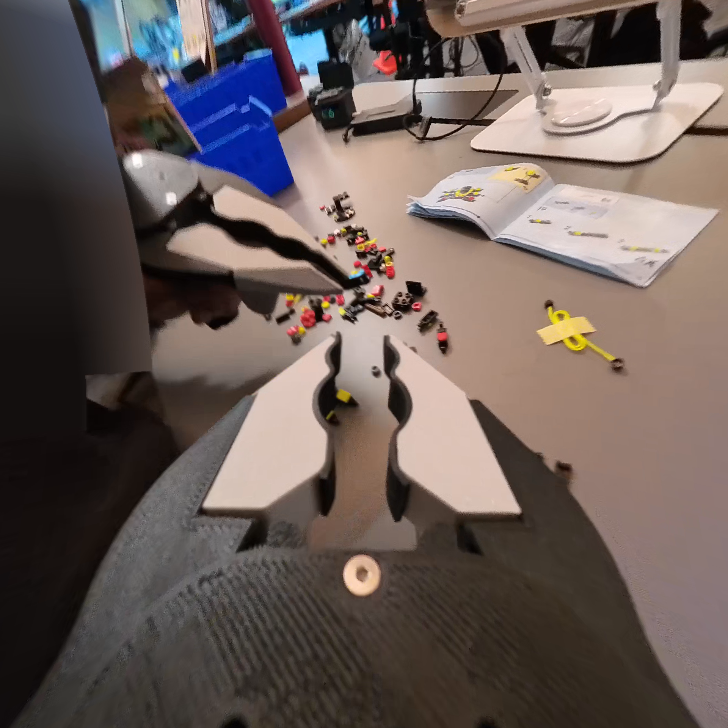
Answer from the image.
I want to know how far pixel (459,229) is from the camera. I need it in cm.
33.9 cm
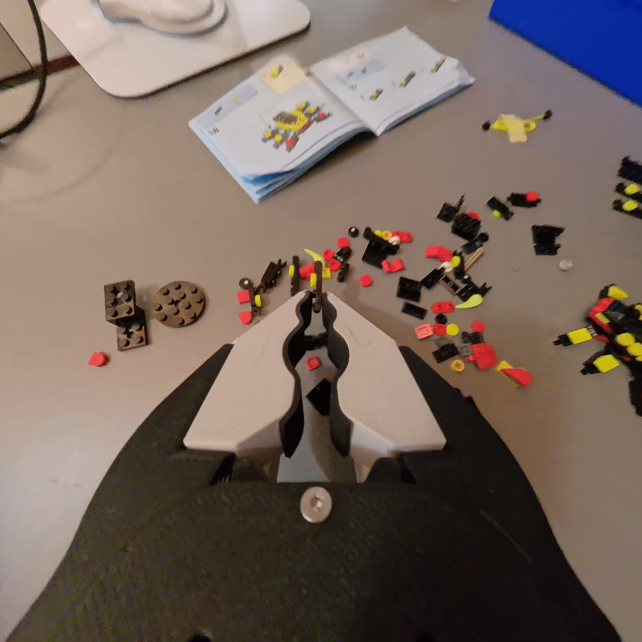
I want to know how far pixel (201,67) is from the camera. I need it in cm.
24.8 cm
